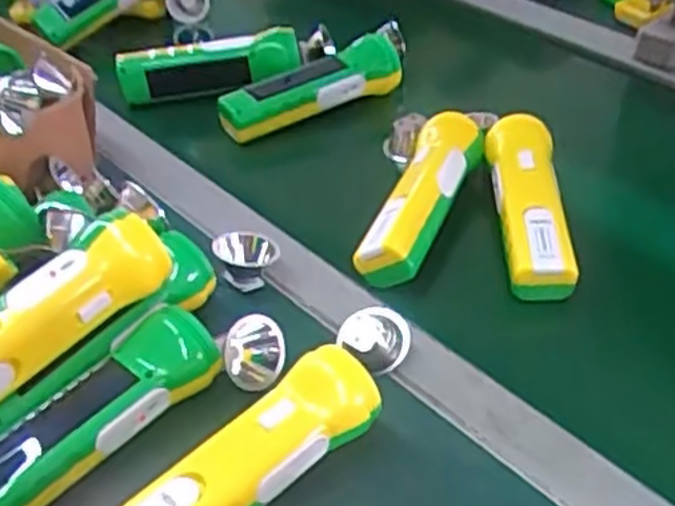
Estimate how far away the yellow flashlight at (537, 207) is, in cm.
57.6
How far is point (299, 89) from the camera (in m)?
0.69
